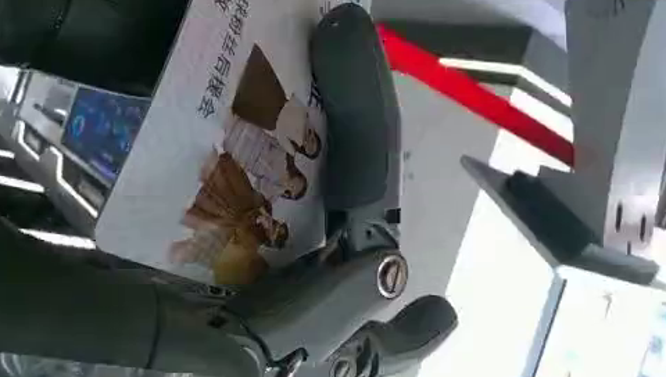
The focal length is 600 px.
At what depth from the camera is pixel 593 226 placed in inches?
42.18

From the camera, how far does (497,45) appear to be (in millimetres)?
3048

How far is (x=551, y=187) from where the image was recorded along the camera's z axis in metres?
1.145

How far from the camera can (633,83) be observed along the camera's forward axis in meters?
1.071

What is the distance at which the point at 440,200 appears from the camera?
3.101 meters

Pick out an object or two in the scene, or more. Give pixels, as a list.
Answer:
- white card [250, 83]
